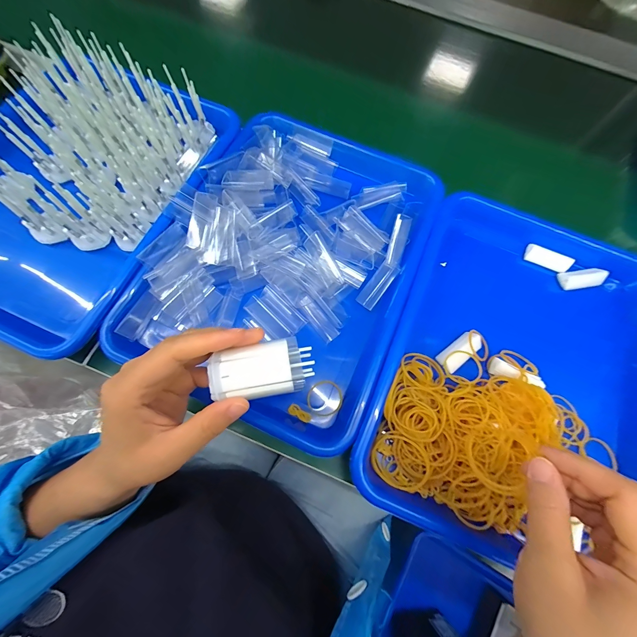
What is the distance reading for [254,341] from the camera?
0.20 metres

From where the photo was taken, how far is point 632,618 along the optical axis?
0.13 m

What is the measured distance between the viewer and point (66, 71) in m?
0.34

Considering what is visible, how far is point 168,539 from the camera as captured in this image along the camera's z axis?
0.684 ft

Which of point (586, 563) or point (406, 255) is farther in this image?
point (406, 255)

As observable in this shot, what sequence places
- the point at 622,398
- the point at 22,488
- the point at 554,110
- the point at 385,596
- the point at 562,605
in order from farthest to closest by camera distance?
the point at 554,110 > the point at 385,596 > the point at 622,398 > the point at 22,488 > the point at 562,605

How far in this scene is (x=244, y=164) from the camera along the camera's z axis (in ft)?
1.05

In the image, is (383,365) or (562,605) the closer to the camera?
(562,605)

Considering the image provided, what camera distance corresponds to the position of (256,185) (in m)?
0.32

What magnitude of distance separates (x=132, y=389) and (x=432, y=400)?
23.1 centimetres

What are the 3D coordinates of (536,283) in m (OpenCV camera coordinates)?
(0.253, -0.041, 0.333)

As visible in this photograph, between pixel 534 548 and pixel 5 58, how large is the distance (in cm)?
67.5

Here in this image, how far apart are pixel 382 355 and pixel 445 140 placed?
162.2 centimetres

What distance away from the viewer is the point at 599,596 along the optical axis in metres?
0.14

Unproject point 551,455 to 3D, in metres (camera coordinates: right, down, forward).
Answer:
(0.147, 0.086, 0.181)

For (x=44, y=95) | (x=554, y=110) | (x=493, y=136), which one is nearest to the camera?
(x=44, y=95)

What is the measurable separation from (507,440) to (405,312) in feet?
0.44

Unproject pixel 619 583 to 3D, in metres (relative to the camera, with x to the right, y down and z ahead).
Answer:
(0.144, 0.126, 0.137)

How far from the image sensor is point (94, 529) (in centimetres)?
19.5

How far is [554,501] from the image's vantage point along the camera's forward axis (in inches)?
6.56

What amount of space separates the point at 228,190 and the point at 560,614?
0.39 metres

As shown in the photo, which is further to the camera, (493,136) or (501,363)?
(493,136)

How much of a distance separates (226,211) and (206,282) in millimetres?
77
